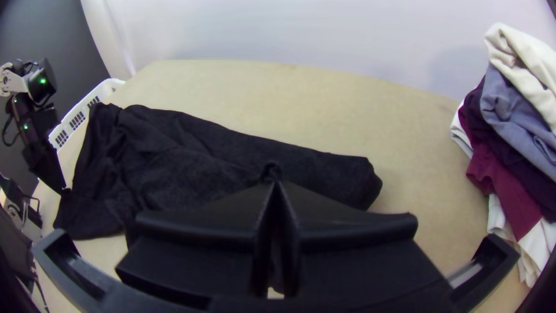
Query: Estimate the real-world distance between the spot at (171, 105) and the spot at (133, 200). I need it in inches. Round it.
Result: 9
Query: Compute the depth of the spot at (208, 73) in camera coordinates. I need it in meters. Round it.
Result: 0.42
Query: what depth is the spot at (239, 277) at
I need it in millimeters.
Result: 30
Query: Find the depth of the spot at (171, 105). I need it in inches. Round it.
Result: 14
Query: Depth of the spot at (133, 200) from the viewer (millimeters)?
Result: 179
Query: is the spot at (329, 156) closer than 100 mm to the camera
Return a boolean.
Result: False
